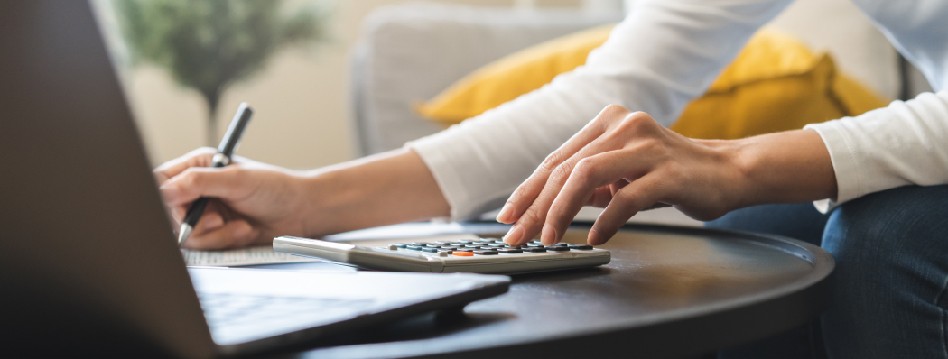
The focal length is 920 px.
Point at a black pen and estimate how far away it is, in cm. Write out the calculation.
Location: (218, 161)
Edge pixels: (178, 244), (248, 106)
Span in the image = sqrt((248 - 178)^2 + (244 - 106)^2) = 155 px
Real span ≈ 12.0 cm
Depth = focal length * real span / span in the image = 920 * 12.0 / 155 = 71.2 cm
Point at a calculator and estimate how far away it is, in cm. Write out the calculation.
Location: (450, 253)
Edge pixels: (273, 248), (608, 260)
Span in the image = sqrt((608 - 273)^2 + (260 - 248)^2) = 335 px
Real span ≈ 17.2 cm
Depth = focal length * real span / span in the image = 920 * 17.2 / 335 = 47.2 cm
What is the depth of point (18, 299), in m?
0.33
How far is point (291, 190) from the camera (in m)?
0.67
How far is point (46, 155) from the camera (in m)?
0.31
